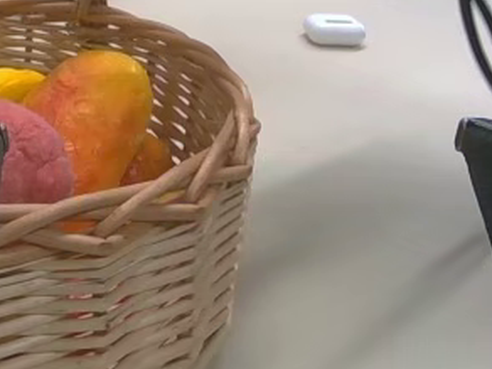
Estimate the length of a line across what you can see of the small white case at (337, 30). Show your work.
True span ≈ 5.5 cm
Edge pixels: (304, 30), (364, 30)
Span in pixels = 364 - 304 = 60 px
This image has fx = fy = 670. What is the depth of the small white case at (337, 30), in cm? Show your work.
Depth = focal length * true span / span in pixels = 670 * 5.5 / 60 = 61.4 cm
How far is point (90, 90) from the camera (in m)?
0.276
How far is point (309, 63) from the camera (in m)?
0.574
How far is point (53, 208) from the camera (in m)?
0.174
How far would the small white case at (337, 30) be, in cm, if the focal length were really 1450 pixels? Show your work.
Depth = focal length * true span / span in pixels = 1450 * 5.5 / 60 = 132.9 cm
